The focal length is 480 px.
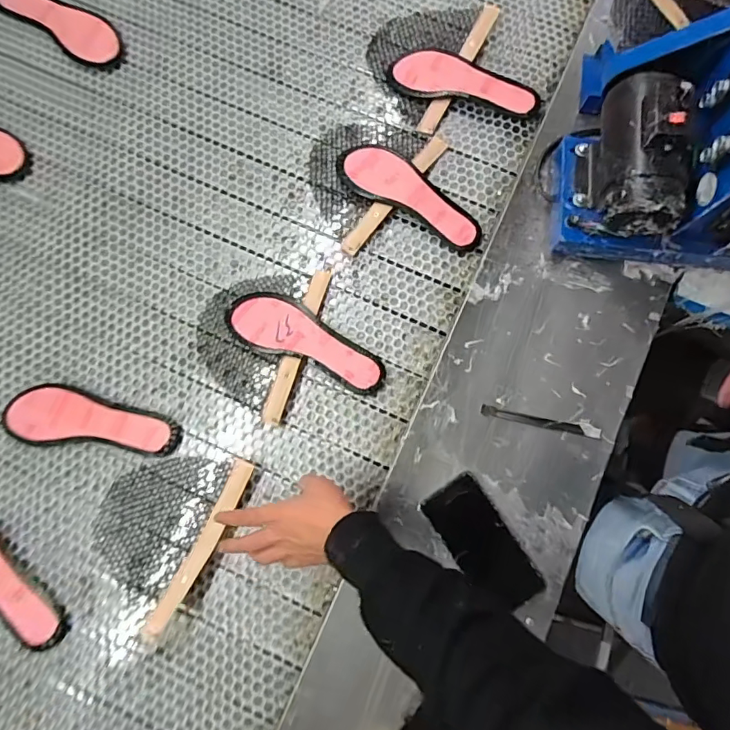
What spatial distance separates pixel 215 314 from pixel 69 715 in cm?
52.7

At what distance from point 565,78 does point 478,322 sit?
1.315 ft

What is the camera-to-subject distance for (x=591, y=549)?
0.574 meters

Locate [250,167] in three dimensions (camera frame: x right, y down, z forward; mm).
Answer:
(-167, -296, 715)

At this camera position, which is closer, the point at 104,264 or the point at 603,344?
the point at 603,344

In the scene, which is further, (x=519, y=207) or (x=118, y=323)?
(x=118, y=323)

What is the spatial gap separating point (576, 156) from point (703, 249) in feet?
0.647

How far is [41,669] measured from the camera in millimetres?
654

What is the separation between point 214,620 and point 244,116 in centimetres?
70.4

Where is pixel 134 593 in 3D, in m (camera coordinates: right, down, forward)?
(-0.286, 0.286, 0.649)

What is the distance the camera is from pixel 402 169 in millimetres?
664

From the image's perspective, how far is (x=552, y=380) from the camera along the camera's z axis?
1.995 feet

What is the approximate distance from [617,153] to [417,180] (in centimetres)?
26.6

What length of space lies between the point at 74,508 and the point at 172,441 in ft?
0.492

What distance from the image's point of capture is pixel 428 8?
0.722 meters

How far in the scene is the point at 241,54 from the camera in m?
0.742

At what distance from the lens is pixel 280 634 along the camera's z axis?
62.0cm

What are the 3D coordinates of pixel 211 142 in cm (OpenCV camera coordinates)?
(-22.8, -33.6, 72.7)

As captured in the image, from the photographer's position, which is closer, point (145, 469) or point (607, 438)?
point (607, 438)

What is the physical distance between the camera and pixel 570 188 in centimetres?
58.0

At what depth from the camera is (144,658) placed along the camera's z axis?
642 millimetres
